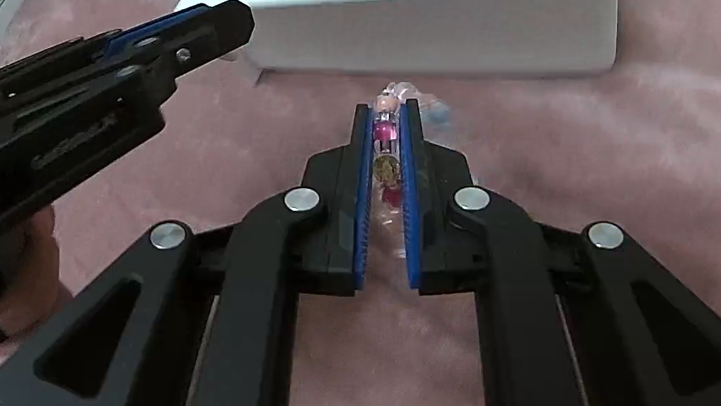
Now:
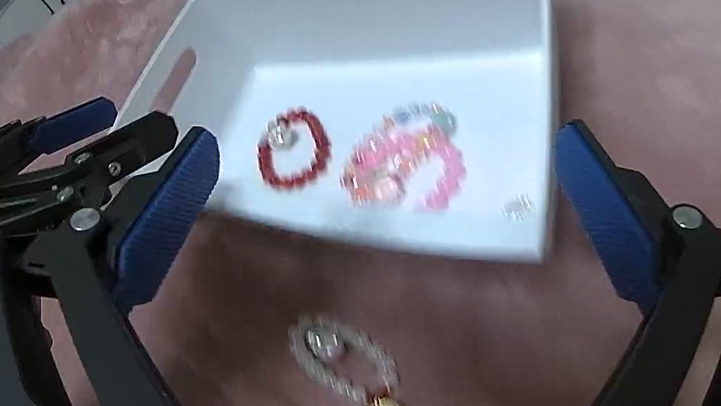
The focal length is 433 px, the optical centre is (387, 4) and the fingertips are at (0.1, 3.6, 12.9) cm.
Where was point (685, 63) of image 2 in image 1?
out of view
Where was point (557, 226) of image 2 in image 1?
[617, 36]
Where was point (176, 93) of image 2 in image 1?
out of view
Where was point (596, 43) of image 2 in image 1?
out of view
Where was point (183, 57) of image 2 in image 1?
out of view
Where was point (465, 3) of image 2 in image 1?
out of view
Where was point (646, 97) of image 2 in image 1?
out of view
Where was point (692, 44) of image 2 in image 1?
out of view
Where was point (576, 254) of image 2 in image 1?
[637, 57]
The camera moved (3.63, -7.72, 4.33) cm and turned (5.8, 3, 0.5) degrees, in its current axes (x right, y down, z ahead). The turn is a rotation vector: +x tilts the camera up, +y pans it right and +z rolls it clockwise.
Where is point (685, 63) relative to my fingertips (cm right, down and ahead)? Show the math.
Match in image 1: out of view, so can't triangulate
Depth ≈ 21.6 cm
Right of the camera ≈ 18.1 cm
Down from the camera ≈ 3.6 cm
From the fingertips = (right, down, depth) − fingertips = (18.1, 3.6, 21.6) − (0.1, 3.6, 12.9) = (18.0, 0.0, 8.7) cm
Between the fingers? no
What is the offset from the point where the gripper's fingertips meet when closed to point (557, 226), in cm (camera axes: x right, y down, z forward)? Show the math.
Match in image 1: (617, 36)
Lens distortion: too large to triangulate
Depth ≈ 19.6 cm
Right of the camera ≈ 9.1 cm
Down from the camera ≈ 11.8 cm
From the fingertips = (right, down, depth) − fingertips = (9.1, 11.8, 19.6) − (0.1, 3.6, 12.9) = (9.0, 8.2, 6.7) cm
Between the fingers? no
